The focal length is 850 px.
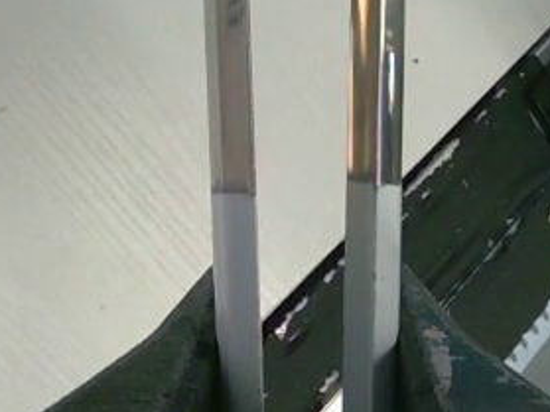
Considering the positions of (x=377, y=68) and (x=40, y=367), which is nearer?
(x=377, y=68)

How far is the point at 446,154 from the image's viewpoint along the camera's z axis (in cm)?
46.1

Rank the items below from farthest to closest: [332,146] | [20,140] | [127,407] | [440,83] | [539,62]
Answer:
1. [539,62]
2. [440,83]
3. [332,146]
4. [20,140]
5. [127,407]

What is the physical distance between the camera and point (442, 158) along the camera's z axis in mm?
460

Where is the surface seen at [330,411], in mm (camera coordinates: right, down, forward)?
(28, 101, 426)

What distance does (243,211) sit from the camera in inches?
4.35

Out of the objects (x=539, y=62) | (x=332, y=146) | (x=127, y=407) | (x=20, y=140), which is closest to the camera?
(x=127, y=407)

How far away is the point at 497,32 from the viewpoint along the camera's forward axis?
1.568 feet

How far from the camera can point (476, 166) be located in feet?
1.539

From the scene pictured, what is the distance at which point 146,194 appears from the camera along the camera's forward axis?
1.276ft

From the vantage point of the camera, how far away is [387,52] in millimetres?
103

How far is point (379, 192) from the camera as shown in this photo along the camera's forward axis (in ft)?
0.343

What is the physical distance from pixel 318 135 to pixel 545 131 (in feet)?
0.487

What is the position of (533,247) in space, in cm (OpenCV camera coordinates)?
(14.9, 2.4, 48.4)

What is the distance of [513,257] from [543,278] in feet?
0.084

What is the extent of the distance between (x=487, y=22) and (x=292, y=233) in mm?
171

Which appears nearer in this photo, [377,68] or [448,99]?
[377,68]

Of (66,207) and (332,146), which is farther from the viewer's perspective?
(332,146)

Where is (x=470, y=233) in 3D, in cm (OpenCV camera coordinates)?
(10.8, 1.5, 46.6)

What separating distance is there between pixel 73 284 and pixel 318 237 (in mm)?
122

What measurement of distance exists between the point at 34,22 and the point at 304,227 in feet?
0.518

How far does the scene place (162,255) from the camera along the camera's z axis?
1.287 ft
